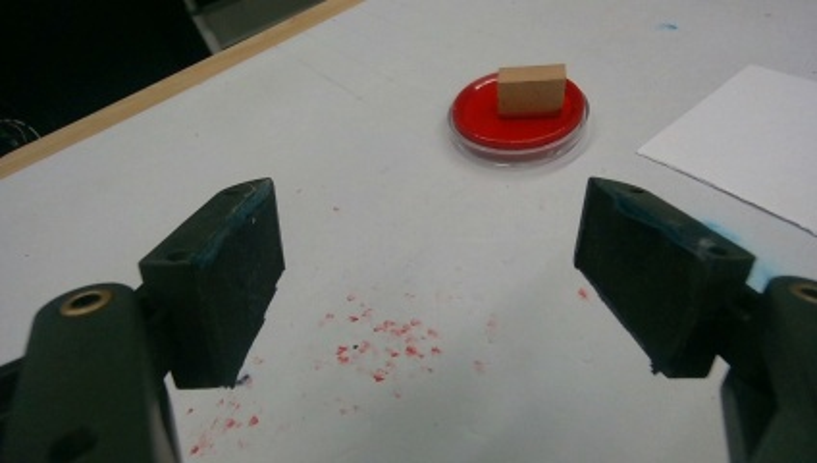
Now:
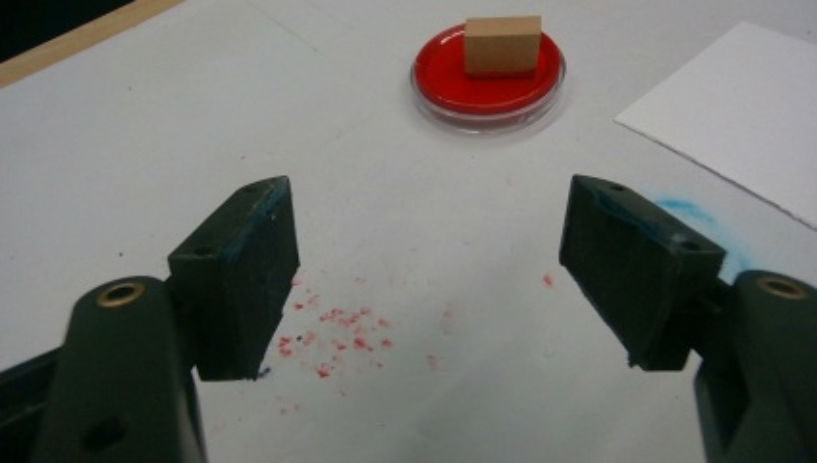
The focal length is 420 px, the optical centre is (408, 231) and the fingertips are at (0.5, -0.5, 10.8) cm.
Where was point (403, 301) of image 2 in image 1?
[450, 314]
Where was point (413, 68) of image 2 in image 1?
[450, 111]
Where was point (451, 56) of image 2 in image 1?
[485, 100]
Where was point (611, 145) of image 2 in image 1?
[635, 175]
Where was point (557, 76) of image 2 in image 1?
[582, 115]
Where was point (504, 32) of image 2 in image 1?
[533, 78]
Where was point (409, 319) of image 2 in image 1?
[456, 329]
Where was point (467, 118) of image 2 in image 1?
[500, 153]
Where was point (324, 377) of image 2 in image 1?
[379, 381]
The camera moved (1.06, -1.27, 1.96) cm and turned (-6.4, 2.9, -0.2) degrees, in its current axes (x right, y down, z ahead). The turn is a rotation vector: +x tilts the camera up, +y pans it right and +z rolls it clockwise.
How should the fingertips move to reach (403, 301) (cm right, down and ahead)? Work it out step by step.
Same point in image 1: (450, 314)
Lens distortion: small
Corrected for the turn = (450, 314) rotated by (6.4, -2.9, 0.2) degrees = (428, 266)
Shift in y = 266 - 301 = -35 px
Pixels from centre = 266 - 231 = 35 px
Depth = (focal length * move down - pixels from centre * move ahead) / shift = (420 * (-1.27) - 35 * 1.96) / (-35) = (-533.4 - 68.6) / (-35) = -602 / (-35) = 17.2 cm
Right of the camera = (x - centre x) * depth / focal length = (403 - 408) * 17.2 / 420 = -0.2 cm
Down from the camera = (y - centre y) * depth / focal length = (301 - 231) * 17.2 / 420 = 2.9 cm
From the fingertips = (right, down, depth) - fingertips = (-0.2, 2.9, 17.2) - (0.5, -0.5, 10.8) = (-0.7, 3.4, 6.4) cm
Between the fingers? no
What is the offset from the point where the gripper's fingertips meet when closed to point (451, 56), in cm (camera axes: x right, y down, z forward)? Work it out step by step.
Same point in image 1: (485, 100)
Lens distortion: small, but the parallax is too slight for a reliable depth
Depth ≈ 22.7 cm
Right of the camera = (x - centre x) * depth / focal length = (451 - 408) * 22.7 / 420 = 2.3 cm
Down from the camera = (y - centre y) * depth / focal length = (56 - 231) * 22.7 / 420 = -9.5 cm
From the fingertips = (right, down, depth) - fingertips = (2.3, -9.5, 22.7) - (0.5, -0.5, 10.8) = (1.8, -9.0, 11.9) cm
Between the fingers? no
